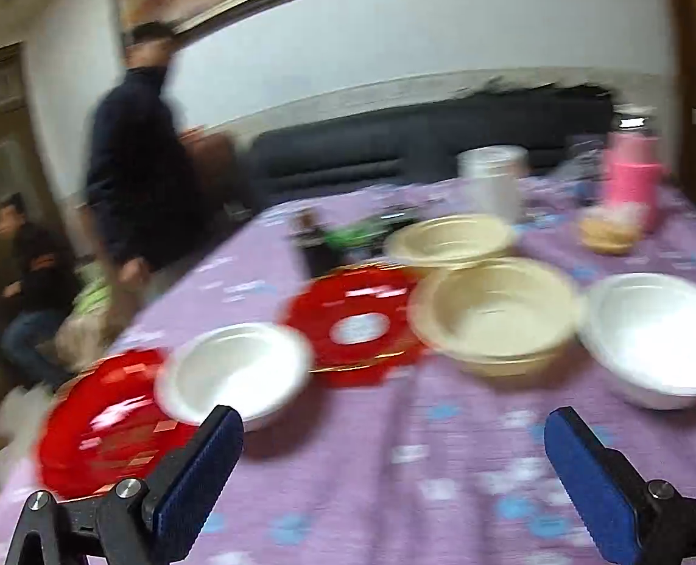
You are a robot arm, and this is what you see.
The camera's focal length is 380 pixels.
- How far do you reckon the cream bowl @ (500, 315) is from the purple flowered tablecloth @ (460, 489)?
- Approx. 18.9 cm
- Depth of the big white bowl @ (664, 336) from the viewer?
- Approx. 24.7 cm
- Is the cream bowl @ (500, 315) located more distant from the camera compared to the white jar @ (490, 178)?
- No
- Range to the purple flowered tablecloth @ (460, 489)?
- Approx. 21.0 cm
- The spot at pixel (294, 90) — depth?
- Approx. 172.4 cm
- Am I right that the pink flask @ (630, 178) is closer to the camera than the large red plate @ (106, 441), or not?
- No
